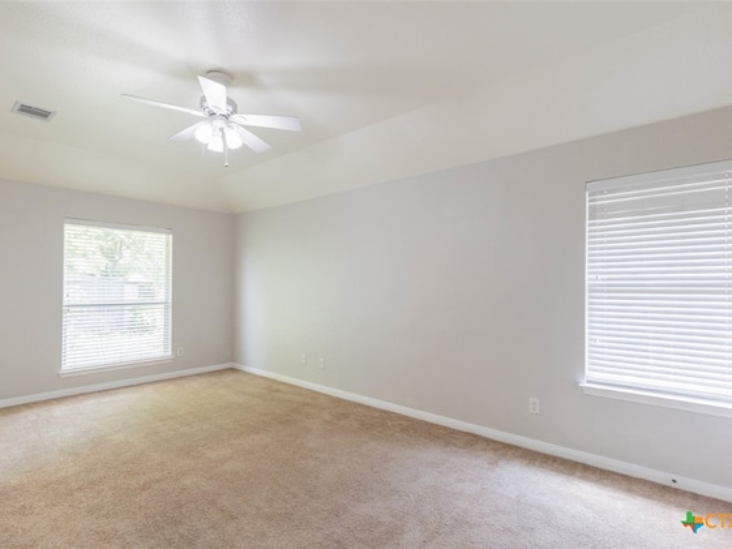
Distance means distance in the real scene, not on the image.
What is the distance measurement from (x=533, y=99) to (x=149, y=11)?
2.45 metres

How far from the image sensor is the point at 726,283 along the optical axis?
92.0 inches

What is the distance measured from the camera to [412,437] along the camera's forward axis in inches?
131

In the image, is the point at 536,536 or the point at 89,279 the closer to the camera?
the point at 536,536

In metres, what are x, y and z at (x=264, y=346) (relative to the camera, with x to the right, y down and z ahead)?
(-1.45, 1.03, 5.57)

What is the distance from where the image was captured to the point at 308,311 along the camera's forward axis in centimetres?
495

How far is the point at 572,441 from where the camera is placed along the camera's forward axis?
113 inches

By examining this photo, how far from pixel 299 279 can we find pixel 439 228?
215 centimetres

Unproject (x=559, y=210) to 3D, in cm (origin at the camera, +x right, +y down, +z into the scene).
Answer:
(151, -50, 297)

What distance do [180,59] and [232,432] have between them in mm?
2942

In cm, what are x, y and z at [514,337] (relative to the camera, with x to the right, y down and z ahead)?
(124, 52, 318)

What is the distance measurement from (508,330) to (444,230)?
1092 millimetres

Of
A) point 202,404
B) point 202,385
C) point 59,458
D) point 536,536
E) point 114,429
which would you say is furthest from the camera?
point 202,385

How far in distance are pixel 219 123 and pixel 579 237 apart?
109 inches

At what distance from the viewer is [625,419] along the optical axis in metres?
2.64

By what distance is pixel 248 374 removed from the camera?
18.5 feet

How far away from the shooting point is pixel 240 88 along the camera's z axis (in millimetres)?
2823

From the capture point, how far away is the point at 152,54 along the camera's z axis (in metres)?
2.41

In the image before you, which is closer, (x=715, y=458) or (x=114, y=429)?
(x=715, y=458)

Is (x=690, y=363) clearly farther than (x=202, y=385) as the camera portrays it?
No

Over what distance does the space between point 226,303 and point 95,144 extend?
110 inches

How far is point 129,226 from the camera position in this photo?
507cm

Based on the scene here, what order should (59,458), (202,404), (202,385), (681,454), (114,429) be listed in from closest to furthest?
(681,454) → (59,458) → (114,429) → (202,404) → (202,385)
